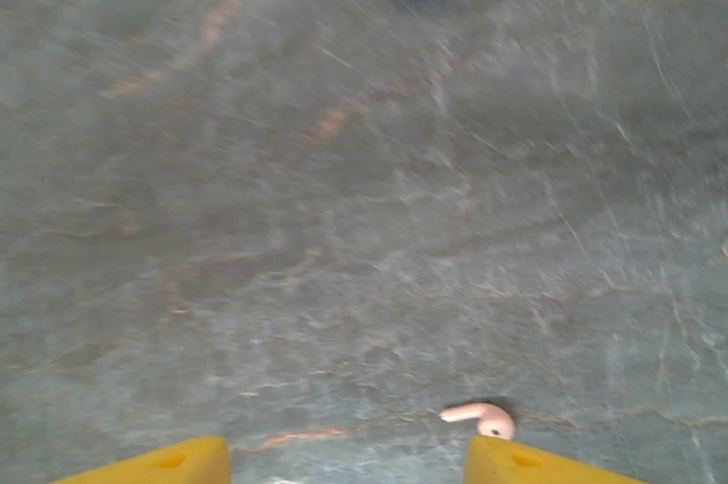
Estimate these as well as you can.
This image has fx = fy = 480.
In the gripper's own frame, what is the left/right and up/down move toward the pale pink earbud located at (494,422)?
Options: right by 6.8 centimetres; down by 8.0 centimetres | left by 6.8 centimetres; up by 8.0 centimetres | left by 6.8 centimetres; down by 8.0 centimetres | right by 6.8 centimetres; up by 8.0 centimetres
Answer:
right by 6.8 centimetres; down by 8.0 centimetres
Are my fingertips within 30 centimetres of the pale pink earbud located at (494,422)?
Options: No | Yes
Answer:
Yes
